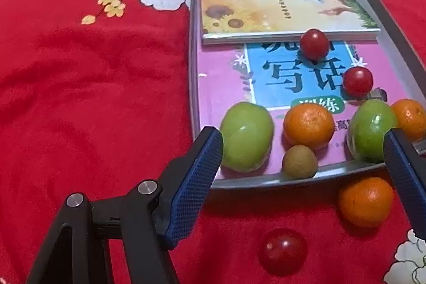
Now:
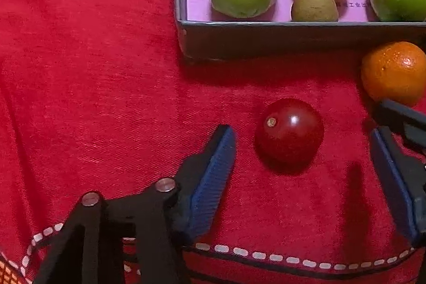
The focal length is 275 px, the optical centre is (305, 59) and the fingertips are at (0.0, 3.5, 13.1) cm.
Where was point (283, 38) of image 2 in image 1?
[276, 188]
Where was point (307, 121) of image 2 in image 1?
[296, 244]
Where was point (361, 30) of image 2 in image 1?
[334, 177]
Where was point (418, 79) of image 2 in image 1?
[380, 208]
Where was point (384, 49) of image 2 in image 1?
[354, 186]
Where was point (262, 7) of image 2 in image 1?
[259, 163]
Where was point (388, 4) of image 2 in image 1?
[358, 150]
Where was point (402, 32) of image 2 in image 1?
[369, 171]
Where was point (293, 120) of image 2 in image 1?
[285, 243]
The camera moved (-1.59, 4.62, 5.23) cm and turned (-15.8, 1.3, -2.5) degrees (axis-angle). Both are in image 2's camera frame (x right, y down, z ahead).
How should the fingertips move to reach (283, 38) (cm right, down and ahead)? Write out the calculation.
Match in image 1: (276, 188)
Lens distortion: too large to triangulate
Depth by eye ≈ 13.2 cm
Right of the camera = (x - centre x) · depth / focal length = (283 - 305) · 13.2 / 275 = -1.1 cm
Down from the camera = (y - centre y) · depth / focal length = (38 - 59) · 13.2 / 275 = -1.0 cm
From the fingertips = (right, down, depth) - fingertips = (-1.1, -1.0, 13.2) - (0.0, 3.5, 13.1) = (-1.1, -4.5, 0.1) cm
Between the fingers? no
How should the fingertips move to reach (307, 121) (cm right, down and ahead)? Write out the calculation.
Match in image 1: (296, 244)
Lens distortion: too large to triangulate
Depth by eye ≈ 12.3 cm
Right of the camera = (x - centre x) · depth / focal length = (307 - 305) · 12.3 / 275 = 0.1 cm
Down from the camera = (y - centre y) · depth / focal length = (121 - 59) · 12.3 / 275 = 2.8 cm
From the fingertips = (right, down, depth) - fingertips = (0.1, 2.8, 12.3) - (0.0, 3.5, 13.1) = (0.1, -0.7, -0.8) cm
Between the fingers? yes
